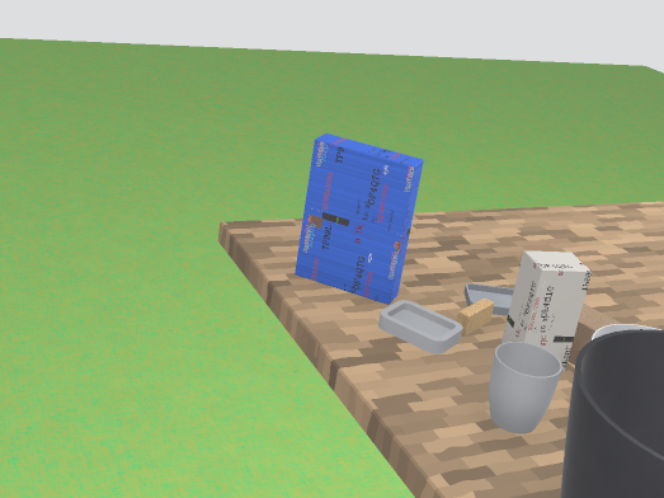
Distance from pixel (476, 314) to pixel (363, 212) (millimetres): 167
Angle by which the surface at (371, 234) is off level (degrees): 90
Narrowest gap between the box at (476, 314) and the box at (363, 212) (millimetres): 81
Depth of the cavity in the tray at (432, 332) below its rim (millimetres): 8
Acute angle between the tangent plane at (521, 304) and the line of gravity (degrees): 0
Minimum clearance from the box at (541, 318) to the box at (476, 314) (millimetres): 40
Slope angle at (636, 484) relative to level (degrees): 83
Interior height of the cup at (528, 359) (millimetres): 59
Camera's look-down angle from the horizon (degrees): 24
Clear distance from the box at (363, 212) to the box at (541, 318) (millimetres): 136
